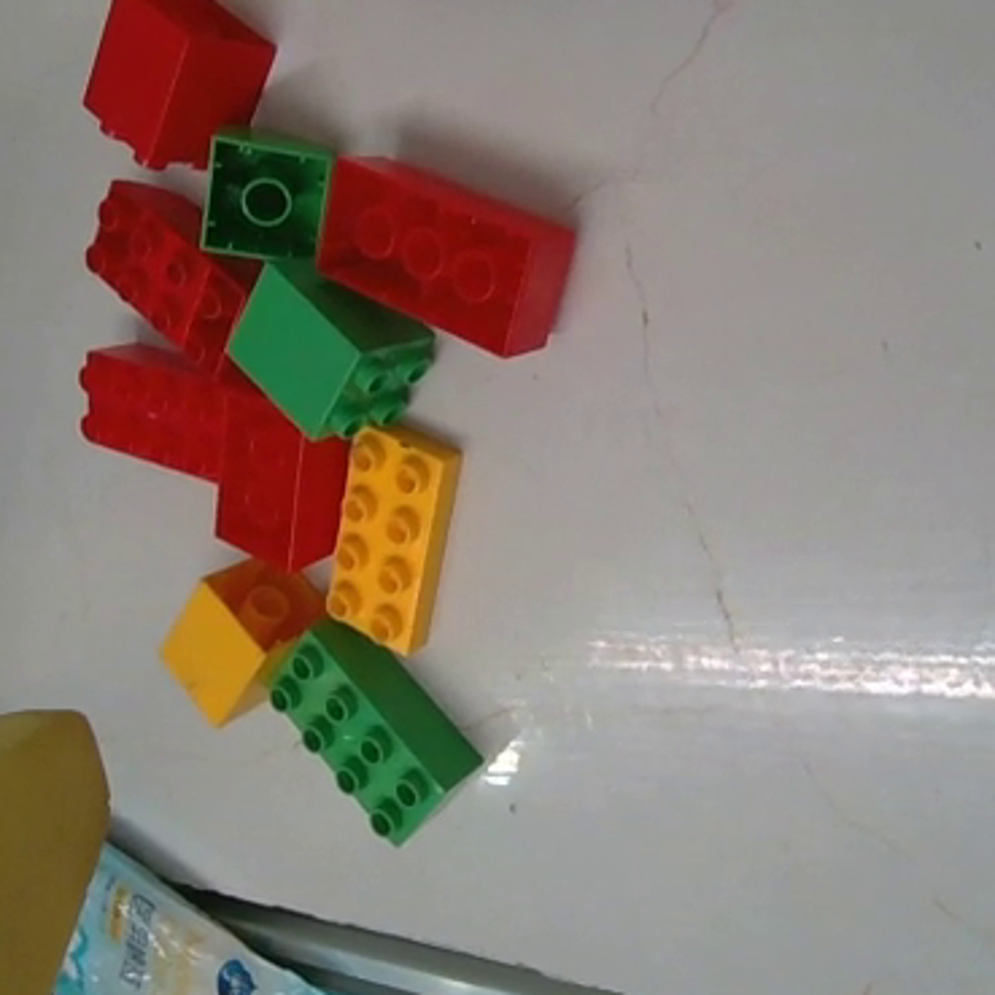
**If this photo were flipped upside down, would the green block near (392, 750) appear below the orange-yellow brick near (405, 470)?
1) no 2) yes**
1

**Someone who gets it wrong says the red lego brick near (430, 246) is on which side of the gripper in the camera view, left or right?
1) right 2) left**
1

**In a top-to-bottom list of what's in the photo, would the green block near (392, 750) be placed after the orange-yellow brick near (405, 470)?
1) yes 2) no**
1

